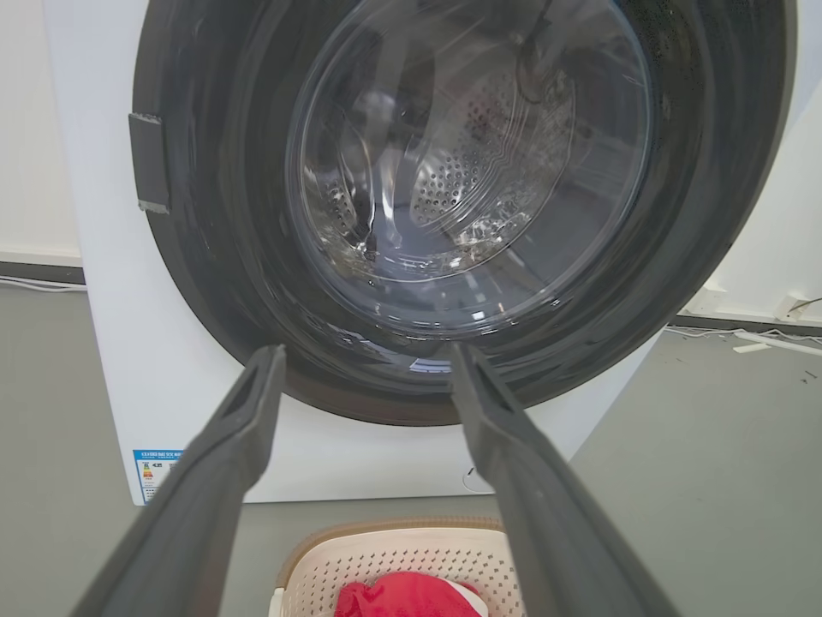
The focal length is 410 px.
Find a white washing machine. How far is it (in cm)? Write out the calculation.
Location: (399, 176)
Edge pixels: (81, 252), (723, 252)
Apparent span = 723 - 81 = 642 px
Physical span ≈ 52.9 cm
Distance from the camera = focal length × physical span / apparent span = 410 × 52.9 / 642 = 33.8 cm
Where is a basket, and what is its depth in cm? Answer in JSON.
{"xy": [449, 547], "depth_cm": 43.4}
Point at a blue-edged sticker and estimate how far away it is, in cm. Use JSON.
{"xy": [156, 461], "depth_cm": 44.6}
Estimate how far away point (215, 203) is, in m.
0.29
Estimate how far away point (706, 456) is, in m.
0.71
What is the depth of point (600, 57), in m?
0.30
